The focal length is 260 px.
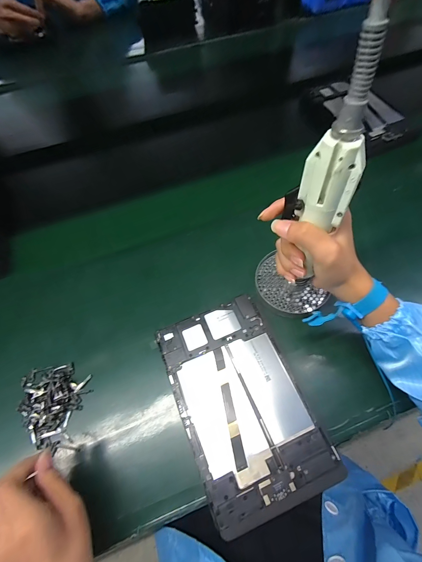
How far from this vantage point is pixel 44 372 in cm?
38.1

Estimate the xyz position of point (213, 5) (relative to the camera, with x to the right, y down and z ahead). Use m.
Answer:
(0.017, -0.841, 0.855)

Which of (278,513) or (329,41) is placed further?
(329,41)

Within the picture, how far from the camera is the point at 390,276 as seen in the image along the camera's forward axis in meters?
0.42

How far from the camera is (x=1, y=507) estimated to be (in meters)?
0.23

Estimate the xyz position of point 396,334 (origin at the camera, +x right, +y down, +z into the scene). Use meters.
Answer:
(0.202, 0.060, 0.264)

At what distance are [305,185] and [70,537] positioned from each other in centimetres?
37.9

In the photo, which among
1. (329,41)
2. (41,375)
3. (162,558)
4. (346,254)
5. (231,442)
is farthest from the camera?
(329,41)

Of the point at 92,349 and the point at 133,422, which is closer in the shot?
the point at 133,422

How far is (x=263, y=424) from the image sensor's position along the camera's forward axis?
0.991 feet

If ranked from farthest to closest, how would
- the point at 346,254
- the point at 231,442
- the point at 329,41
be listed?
1. the point at 329,41
2. the point at 231,442
3. the point at 346,254

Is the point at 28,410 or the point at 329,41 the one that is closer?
the point at 28,410

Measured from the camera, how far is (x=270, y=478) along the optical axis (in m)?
0.27

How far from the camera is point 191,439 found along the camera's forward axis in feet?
1.00

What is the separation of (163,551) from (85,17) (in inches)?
56.83

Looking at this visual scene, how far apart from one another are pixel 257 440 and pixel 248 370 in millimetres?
82

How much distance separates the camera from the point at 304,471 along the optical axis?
0.27 metres

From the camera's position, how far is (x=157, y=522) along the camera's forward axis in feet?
0.92

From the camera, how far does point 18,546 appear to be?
0.21 meters

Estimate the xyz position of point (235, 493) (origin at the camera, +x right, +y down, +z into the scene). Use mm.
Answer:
(29, 236, 272)

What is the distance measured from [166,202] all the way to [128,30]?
91.9 centimetres

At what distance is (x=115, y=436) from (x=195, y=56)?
1077 mm

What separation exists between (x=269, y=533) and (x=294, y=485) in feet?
0.48
